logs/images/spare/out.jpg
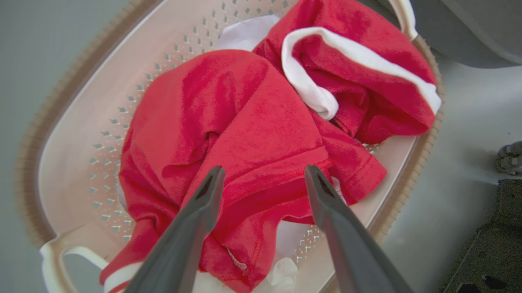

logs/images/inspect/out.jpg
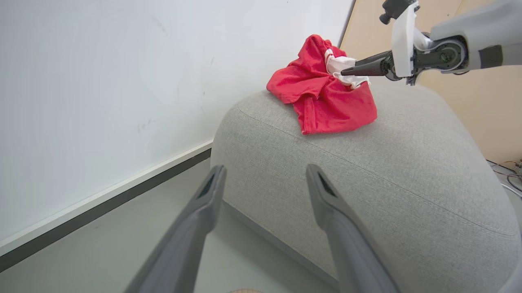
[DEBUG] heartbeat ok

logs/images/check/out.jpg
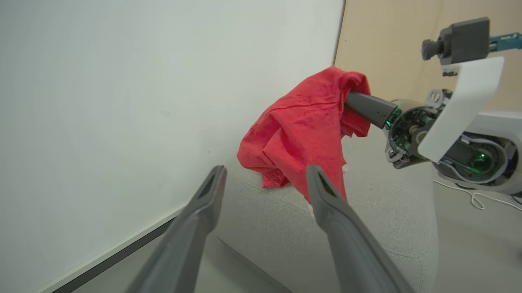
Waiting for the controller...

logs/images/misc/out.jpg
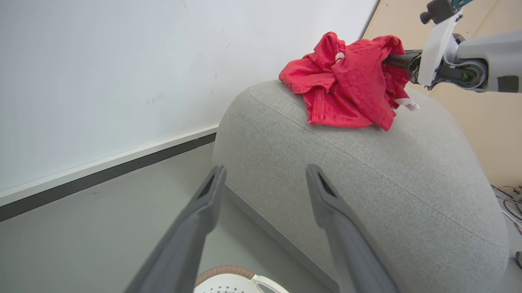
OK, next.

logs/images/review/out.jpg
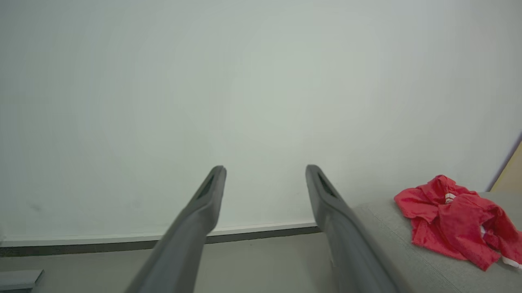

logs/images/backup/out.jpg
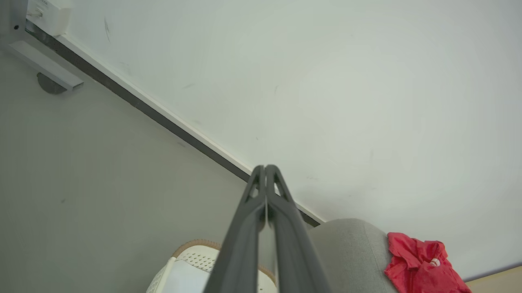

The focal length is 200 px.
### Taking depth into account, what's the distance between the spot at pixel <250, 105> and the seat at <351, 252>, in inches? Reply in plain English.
Estimated: 20.7 inches.

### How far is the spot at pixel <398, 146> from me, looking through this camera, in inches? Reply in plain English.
It's about 26.9 inches away.

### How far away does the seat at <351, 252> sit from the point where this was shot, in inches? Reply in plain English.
Roughly 21.4 inches from the viewpoint.

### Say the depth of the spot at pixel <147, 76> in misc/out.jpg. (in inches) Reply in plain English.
Roughly 17.7 inches from the viewpoint.

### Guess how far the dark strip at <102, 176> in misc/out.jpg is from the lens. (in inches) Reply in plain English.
19.4 inches from the camera.

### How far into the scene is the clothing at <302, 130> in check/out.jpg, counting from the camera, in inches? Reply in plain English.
The clothing at <302, 130> in check/out.jpg sits about 7.8 inches away.

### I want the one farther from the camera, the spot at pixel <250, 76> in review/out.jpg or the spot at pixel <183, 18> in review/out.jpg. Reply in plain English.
The spot at pixel <250, 76> in review/out.jpg.

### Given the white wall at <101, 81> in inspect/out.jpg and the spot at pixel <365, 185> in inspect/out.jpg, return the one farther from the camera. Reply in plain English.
The more distant is the white wall at <101, 81> in inspect/out.jpg.

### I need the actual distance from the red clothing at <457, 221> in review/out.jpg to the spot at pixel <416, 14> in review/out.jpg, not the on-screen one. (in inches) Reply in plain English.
About 25.4 inches, straight-line.

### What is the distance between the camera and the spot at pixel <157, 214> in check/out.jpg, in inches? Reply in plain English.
It's about 27.2 inches away.

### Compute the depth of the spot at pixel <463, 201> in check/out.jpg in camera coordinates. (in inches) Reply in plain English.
I'd estimate 38.5 inches.

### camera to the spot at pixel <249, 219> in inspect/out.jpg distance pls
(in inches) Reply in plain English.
The spot at pixel <249, 219> in inspect/out.jpg sits about 17.9 inches away.

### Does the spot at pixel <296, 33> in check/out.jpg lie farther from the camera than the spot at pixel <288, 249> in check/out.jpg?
Yes.

